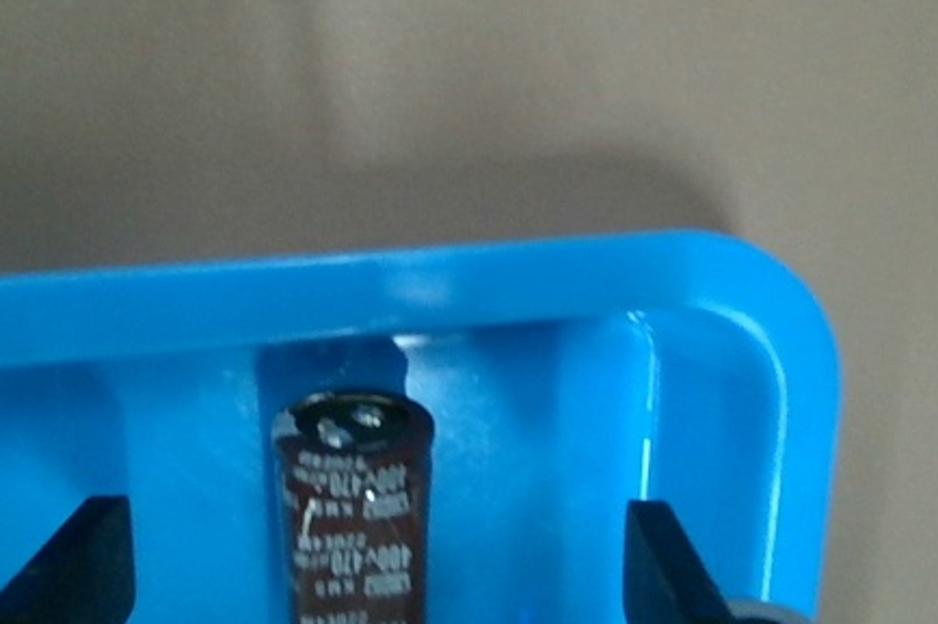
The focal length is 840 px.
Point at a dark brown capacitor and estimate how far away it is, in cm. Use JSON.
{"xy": [355, 568], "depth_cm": 14.6}
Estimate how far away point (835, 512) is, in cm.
20.7
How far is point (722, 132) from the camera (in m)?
0.176
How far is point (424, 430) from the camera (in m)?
0.152
